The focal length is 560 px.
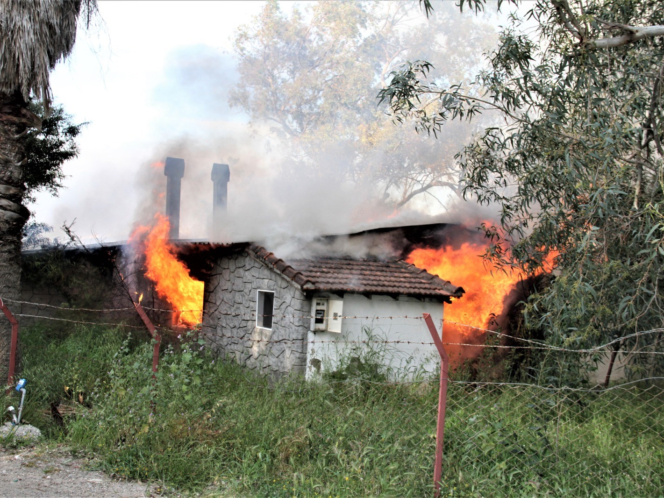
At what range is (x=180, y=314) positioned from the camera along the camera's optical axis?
13.1m

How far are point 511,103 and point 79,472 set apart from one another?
22.8ft

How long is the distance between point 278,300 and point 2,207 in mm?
4592

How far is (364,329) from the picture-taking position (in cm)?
1011

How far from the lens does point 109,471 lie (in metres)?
5.67

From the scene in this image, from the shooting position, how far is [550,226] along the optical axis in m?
7.47

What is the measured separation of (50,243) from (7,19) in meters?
6.38

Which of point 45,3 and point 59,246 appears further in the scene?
point 59,246

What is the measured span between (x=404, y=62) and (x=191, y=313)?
16451 mm

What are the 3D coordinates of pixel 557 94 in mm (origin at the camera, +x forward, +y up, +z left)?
(7220, 2010, -2932)

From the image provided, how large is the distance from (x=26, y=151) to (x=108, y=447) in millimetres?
9297

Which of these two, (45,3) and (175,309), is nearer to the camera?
(45,3)

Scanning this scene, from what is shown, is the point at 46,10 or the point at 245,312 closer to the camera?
the point at 46,10

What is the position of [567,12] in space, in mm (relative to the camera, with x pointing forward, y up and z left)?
(6619, 2825, -2811)

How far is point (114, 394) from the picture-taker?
6650 millimetres

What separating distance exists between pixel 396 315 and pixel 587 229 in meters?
4.57

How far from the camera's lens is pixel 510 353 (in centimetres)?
1162

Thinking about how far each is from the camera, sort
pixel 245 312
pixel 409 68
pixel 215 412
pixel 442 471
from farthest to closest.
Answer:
pixel 245 312, pixel 409 68, pixel 215 412, pixel 442 471

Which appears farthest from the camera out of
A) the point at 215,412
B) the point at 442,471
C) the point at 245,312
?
the point at 245,312

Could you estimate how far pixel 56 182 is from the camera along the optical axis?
13.5m

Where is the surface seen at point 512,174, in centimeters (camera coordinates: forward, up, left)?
(810, 110, -264)

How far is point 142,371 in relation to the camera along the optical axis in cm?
715

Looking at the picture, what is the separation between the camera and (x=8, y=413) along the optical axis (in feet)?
23.4
